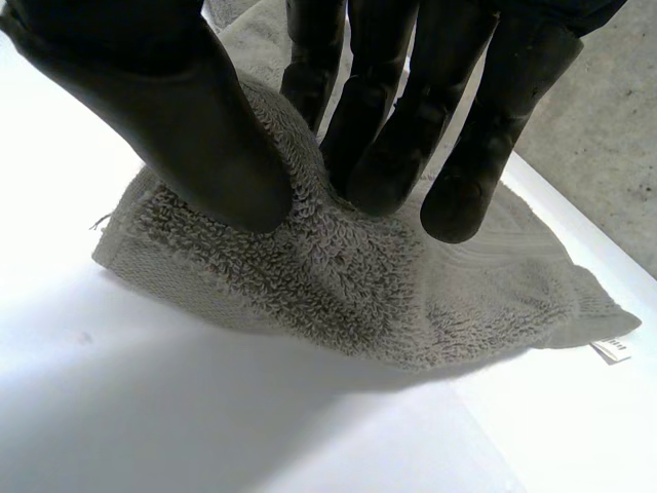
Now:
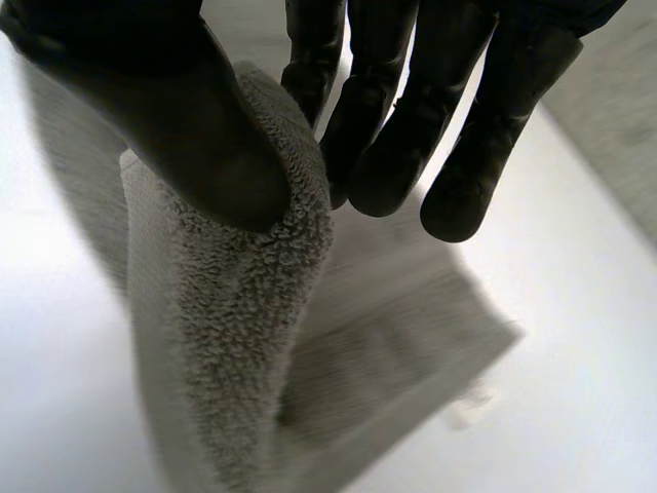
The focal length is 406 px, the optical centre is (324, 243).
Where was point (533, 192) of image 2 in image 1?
[572, 255]
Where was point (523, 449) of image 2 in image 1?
out of view
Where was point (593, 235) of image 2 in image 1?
[635, 296]
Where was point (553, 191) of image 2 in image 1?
[586, 252]
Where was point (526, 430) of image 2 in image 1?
out of view
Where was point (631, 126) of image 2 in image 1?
[636, 186]
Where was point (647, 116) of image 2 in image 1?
[650, 175]
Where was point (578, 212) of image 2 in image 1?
[612, 272]
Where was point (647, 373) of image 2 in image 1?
out of view
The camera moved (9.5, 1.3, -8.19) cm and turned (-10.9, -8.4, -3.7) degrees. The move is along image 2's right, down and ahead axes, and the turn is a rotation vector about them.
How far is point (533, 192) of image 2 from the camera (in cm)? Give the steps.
Match in image 1: (572, 255)
Lens distortion: small
With the camera's turn undone = (572, 255) rotated by (10.9, 8.4, 3.7) degrees = (667, 194)
Parallax in x = 667 - 533 = 134 px
Pixels from centre = 667 - 324 = 343 px
Depth = (focal length · move right - pixels from centre · move ahead) / parallax = (406 · 9.5 - 343 · (-8.19)) / 134 = (3857 - (-2809.17)) / 134 = 6666.17 / 134 = 49.7 cm
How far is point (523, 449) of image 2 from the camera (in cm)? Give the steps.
Match in image 1: out of view, so can't triangulate
Estimated depth ≈ 33.4 cm
